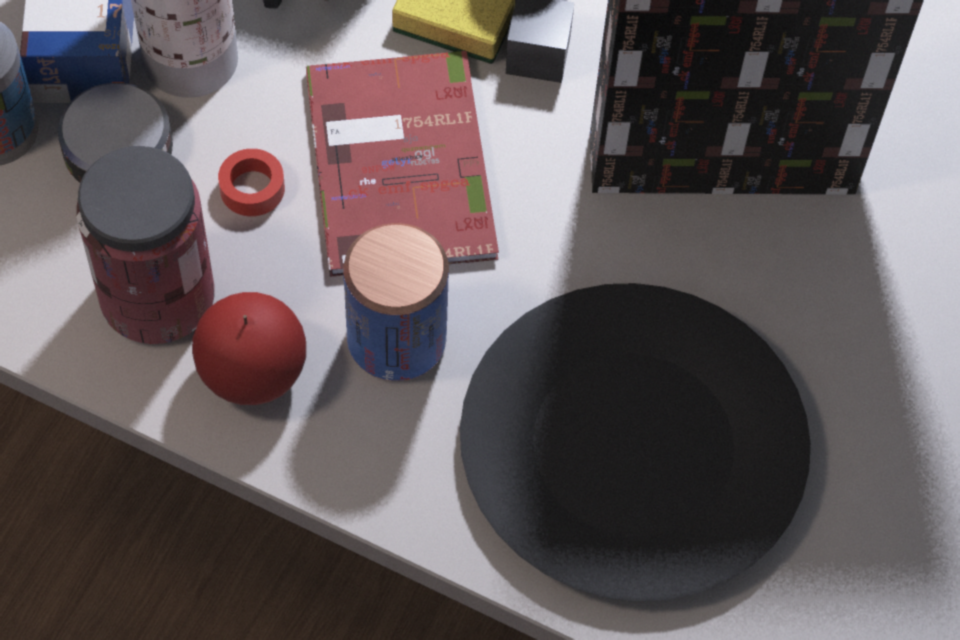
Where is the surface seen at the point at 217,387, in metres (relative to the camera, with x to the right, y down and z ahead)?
(-0.186, 0.048, 1.486)

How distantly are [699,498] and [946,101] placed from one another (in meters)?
0.413

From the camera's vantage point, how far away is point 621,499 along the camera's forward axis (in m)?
1.498

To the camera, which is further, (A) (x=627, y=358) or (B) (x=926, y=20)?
(B) (x=926, y=20)

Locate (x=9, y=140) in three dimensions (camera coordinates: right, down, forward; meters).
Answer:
(-0.360, -0.137, 1.600)

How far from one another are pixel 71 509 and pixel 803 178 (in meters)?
1.121

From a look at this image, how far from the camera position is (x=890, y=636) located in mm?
1458

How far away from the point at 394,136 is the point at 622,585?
0.408 meters

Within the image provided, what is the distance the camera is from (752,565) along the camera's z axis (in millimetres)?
1463

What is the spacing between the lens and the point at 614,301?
1564 mm

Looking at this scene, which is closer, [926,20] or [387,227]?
[387,227]

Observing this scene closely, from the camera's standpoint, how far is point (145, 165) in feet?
4.764

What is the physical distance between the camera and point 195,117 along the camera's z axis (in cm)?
164.9

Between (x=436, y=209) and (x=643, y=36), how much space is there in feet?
0.787

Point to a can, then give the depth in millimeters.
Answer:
(396,301), 1449 millimeters

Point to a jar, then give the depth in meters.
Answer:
(145, 244), 1.427 meters

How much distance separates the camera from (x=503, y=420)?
4.979 feet

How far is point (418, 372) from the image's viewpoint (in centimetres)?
153.4

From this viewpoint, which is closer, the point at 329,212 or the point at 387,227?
the point at 387,227
